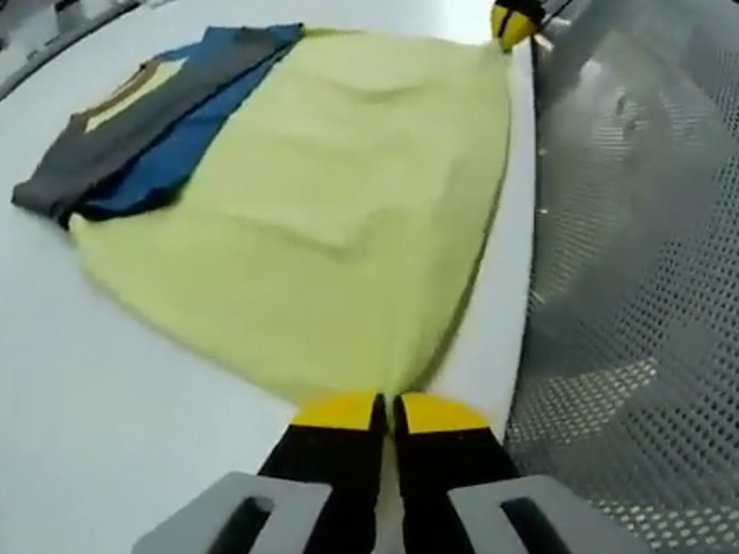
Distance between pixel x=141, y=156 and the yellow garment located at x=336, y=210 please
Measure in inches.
6.4 inches
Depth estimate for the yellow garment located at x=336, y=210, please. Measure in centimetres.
18.1 centimetres
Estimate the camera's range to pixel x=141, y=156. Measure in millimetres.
212 millimetres
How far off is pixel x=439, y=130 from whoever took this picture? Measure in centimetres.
21.8 centimetres
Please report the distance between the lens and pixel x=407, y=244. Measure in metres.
0.166 metres
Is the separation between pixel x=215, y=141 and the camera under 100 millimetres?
no
